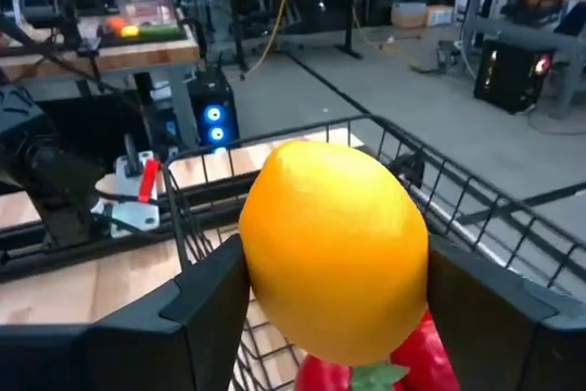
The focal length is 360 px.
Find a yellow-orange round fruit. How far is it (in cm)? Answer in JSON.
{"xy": [332, 226], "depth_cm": 8.5}
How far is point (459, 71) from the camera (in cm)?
355.3
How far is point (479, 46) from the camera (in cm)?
336.4
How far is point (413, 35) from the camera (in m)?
4.672
